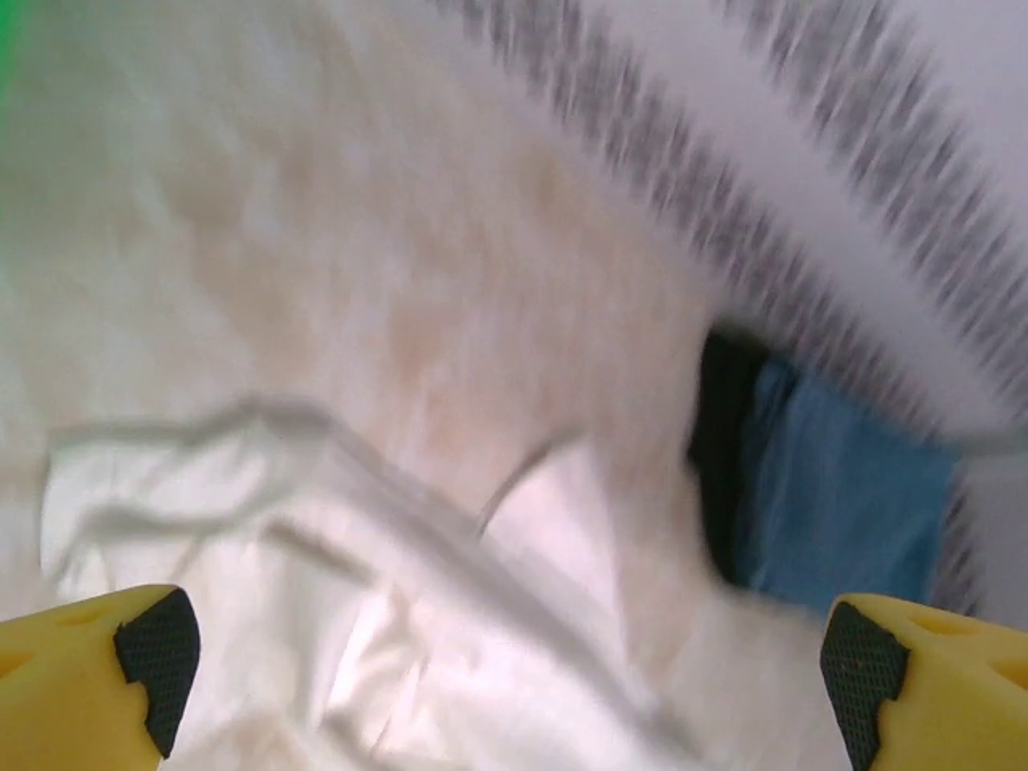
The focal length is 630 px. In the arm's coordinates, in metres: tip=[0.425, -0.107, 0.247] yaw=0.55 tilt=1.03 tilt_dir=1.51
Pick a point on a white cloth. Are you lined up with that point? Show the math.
White cloth: pixel (322, 579)
Where the gripper would land if it went straight down: (112, 606)
Error right in the picture ≈ 0.088 m
Error up in the picture ≈ 0.014 m
Picture right, in the arm's axes = (cos(yaw), sin(yaw)) = (cos(0.55), sin(0.55)) = (0.853, 0.523)
Picture up, in the arm's axes = (-sin(yaw), cos(yaw)) = (-0.523, 0.853)
Move = error right × picture right + error up × picture up = 0.088 × (0.853, 0.523) + 0.014 × (-0.523, 0.853) = (0.068, 0.058) m
New position = tip + move = (0.425, -0.107) + (0.068, 0.058) = (0.493, -0.049) m
Distance to move = √(0.068² + 0.058²) = 0.089 m
Lined up (within 0.02 m)? 0.089 ≥ 0.02, so no
